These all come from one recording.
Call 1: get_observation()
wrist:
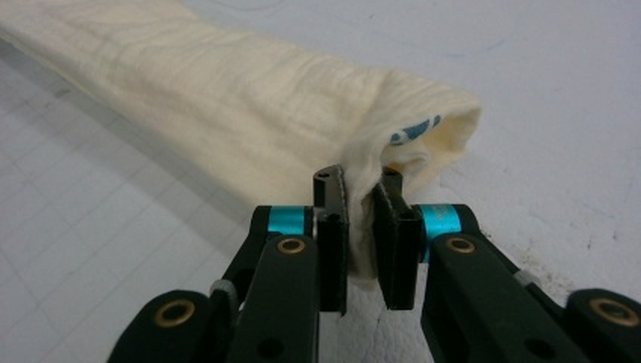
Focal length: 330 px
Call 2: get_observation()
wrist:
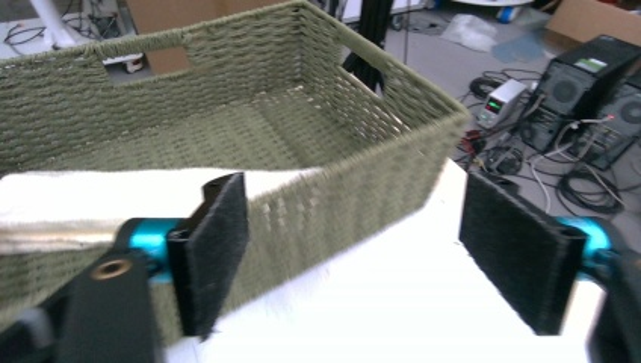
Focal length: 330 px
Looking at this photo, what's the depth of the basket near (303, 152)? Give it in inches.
The basket near (303, 152) sits about 14.9in away.

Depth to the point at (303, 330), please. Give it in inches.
I'd estimate 9.9in.

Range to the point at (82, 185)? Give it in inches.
Somewhere near 12.1in.

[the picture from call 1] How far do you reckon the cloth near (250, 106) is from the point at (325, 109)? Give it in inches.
It's about 1.2in.

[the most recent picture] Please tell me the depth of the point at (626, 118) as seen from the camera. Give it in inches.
The depth is 45.9in.

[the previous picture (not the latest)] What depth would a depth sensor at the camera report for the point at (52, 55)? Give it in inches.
I'd estimate 6.9in.

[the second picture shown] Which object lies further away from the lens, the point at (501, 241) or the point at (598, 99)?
It's the point at (598, 99).

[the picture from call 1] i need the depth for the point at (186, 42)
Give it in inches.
6.5in.

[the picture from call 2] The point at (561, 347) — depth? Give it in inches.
That's 9.9in.

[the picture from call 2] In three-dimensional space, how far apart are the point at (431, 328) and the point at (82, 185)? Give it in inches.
roughly 13.2in

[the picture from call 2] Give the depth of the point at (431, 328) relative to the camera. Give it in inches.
Approximately 10.1in.

